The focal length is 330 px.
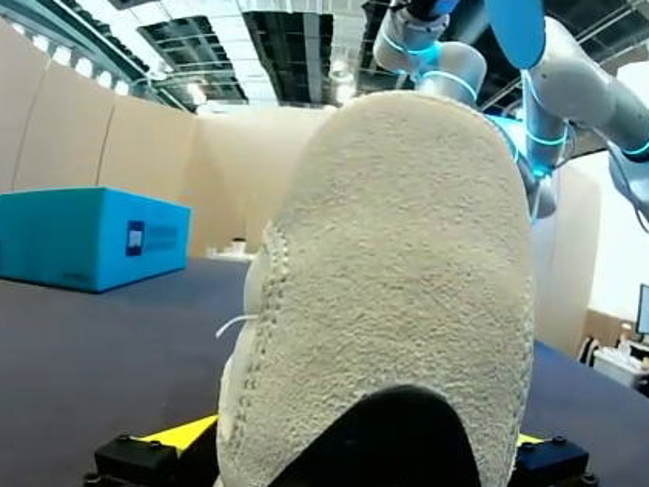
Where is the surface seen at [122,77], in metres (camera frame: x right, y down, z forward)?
(-3.351, -2.933, 4.186)

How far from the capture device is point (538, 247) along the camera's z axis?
2072 mm

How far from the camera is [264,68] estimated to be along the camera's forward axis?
4438 millimetres

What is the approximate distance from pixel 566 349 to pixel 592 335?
28.5 cm

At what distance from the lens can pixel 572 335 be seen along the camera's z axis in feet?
7.13

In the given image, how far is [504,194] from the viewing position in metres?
0.06

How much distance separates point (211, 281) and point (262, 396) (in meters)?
0.56

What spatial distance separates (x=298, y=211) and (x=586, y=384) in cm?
35.1

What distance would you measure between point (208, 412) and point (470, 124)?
0.17 meters

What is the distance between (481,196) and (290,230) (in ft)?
0.13

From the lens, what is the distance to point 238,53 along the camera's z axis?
407.4 cm

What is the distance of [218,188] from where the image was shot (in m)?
2.46

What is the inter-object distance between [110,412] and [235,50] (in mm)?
4994

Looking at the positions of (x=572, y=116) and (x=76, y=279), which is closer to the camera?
(x=76, y=279)

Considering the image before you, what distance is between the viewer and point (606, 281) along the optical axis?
6.796 ft

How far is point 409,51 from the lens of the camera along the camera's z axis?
0.49 metres

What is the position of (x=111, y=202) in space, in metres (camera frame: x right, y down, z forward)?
(-0.286, -0.067, 0.373)

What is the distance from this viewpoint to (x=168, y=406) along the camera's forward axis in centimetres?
14.8

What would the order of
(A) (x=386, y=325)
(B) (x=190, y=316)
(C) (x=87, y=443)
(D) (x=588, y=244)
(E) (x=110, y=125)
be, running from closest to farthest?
(A) (x=386, y=325) < (C) (x=87, y=443) < (B) (x=190, y=316) < (E) (x=110, y=125) < (D) (x=588, y=244)

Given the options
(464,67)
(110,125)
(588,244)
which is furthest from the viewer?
(588,244)

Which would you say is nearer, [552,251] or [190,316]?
[190,316]

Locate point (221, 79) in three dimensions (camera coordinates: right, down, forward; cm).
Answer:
(-175.5, -285.6, 488.3)
